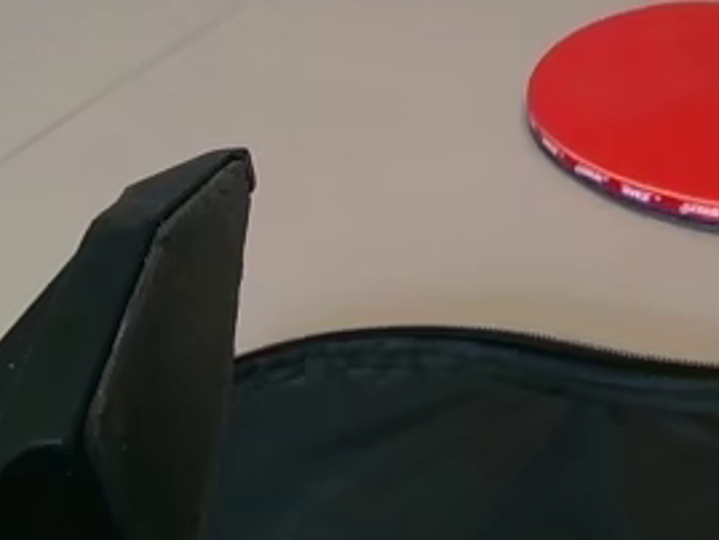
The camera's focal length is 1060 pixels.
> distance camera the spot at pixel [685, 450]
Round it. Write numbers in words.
thirty centimetres
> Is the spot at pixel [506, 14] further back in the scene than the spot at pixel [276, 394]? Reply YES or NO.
YES
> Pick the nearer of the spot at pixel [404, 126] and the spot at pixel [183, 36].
the spot at pixel [404, 126]
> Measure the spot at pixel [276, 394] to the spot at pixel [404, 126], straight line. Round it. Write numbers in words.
sixteen centimetres
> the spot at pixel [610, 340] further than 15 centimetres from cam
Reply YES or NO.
YES
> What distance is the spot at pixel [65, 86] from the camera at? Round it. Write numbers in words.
fifty-three centimetres
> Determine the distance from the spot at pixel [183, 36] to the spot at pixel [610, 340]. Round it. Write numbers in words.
thirty-two centimetres
